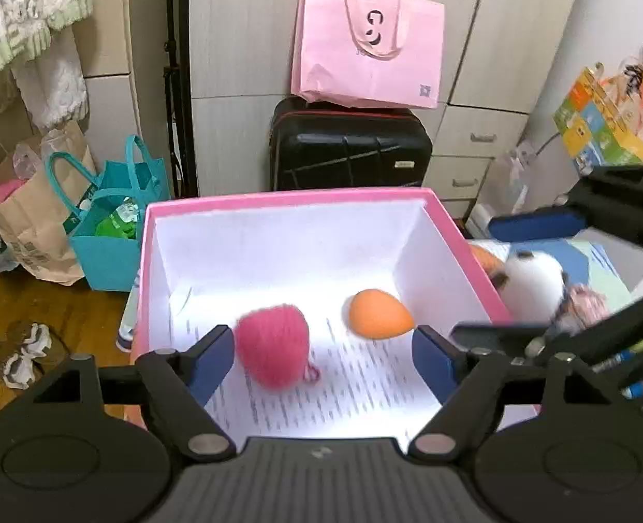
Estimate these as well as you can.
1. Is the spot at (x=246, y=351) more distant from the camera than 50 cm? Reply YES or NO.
NO
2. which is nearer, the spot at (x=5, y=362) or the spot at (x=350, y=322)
the spot at (x=350, y=322)
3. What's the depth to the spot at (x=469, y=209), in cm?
The spot at (x=469, y=209) sits about 136.9 cm away.
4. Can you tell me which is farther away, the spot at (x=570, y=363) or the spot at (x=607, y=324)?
I think the spot at (x=607, y=324).
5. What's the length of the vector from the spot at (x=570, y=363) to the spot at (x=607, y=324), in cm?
Looks like 5.7 cm.
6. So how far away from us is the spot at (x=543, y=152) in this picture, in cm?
Maybe 106.0 cm.
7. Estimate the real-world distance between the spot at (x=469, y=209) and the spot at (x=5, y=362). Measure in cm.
Looks like 162.6 cm.
